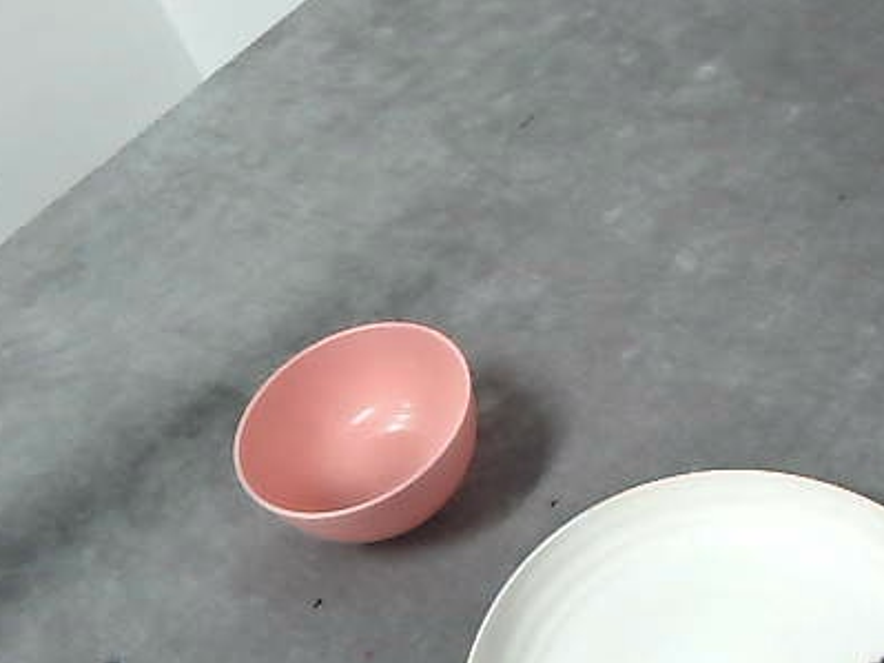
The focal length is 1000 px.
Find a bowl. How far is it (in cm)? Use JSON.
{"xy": [355, 440], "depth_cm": 53.0}
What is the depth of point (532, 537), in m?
0.469
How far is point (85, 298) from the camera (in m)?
0.710
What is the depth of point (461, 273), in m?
0.606
